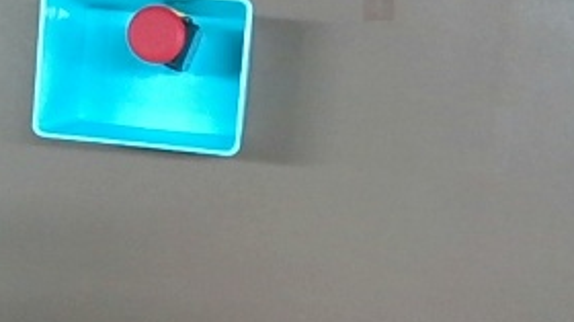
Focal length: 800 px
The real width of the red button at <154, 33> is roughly 4.0 cm.
